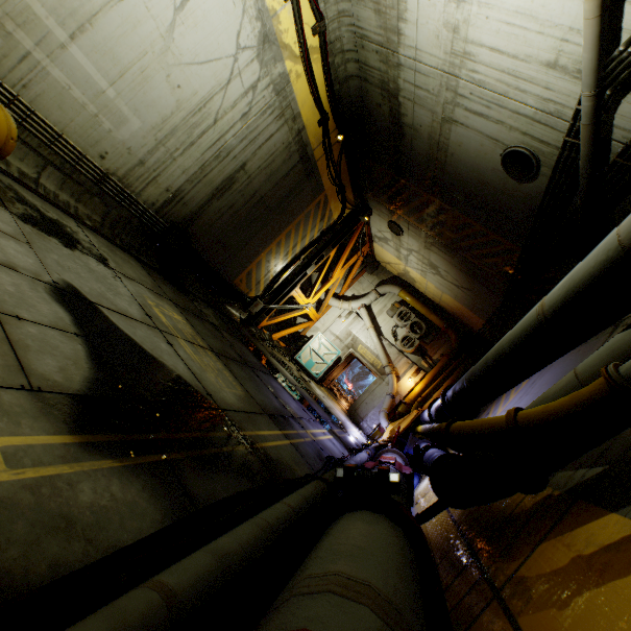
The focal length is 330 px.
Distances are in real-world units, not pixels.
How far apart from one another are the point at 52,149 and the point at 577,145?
8913mm

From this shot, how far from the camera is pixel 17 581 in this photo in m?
1.20

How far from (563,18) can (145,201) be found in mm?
7831

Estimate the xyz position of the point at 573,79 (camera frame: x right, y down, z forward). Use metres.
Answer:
(4.06, -3.71, 5.21)

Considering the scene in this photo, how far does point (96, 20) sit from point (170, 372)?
17.6 feet

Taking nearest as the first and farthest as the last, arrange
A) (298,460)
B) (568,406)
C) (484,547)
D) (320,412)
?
(568,406), (484,547), (298,460), (320,412)

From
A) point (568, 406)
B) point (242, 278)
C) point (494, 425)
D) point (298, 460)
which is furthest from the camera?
point (242, 278)

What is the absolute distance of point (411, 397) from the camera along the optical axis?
615 inches

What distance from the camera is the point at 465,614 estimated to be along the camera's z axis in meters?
2.97

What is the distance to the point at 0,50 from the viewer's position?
172 inches

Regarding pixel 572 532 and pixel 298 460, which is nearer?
pixel 572 532

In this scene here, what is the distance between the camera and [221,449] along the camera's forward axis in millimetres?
3237

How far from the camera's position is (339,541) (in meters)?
1.97

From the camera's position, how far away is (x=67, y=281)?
3.52 metres

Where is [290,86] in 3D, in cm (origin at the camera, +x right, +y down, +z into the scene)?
(-59, -543, 778)

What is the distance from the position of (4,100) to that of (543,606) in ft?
26.8

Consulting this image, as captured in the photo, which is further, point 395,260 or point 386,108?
point 395,260

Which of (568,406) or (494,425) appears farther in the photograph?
(494,425)

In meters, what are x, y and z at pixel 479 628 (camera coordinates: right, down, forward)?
(1.28, 2.45, 2.68)

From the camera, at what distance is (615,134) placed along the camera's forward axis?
5.37 m

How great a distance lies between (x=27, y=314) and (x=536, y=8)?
24.4 ft

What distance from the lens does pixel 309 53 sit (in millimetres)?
7472

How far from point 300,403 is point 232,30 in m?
8.17
